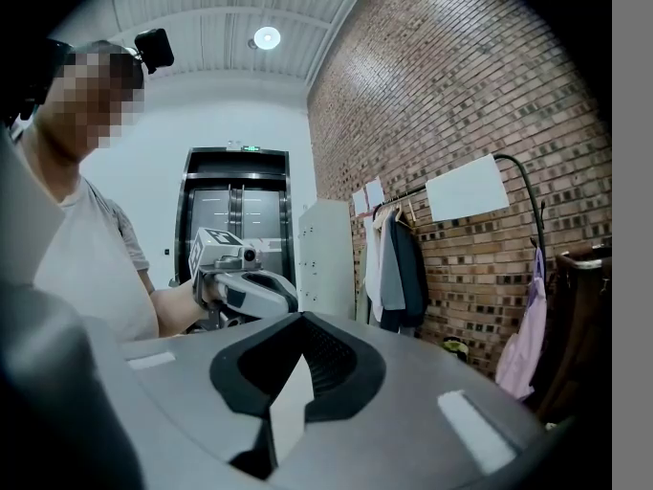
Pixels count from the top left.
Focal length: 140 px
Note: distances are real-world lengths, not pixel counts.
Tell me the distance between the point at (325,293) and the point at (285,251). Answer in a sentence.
In the real scene, the point at (325,293) and the point at (285,251) are separated by 1.30 metres, point to point.
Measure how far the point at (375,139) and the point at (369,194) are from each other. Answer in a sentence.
The straight-line distance between the point at (375,139) and the point at (369,194) is 0.60 metres.
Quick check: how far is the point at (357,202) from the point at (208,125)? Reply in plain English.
Straight-line distance, the point at (357,202) to the point at (208,125): 3.36 metres.
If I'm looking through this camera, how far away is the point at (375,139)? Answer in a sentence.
Looking through the camera, the point at (375,139) is about 1.25 metres away.
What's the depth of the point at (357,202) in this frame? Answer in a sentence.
The point at (357,202) sits 1.63 metres from the camera.
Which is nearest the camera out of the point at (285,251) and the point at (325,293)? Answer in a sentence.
Out of the point at (285,251) and the point at (325,293), closest to the camera is the point at (325,293).
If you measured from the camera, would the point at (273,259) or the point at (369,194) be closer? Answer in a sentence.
In this photo, of the point at (273,259) and the point at (369,194), the one closer to the camera is the point at (369,194).
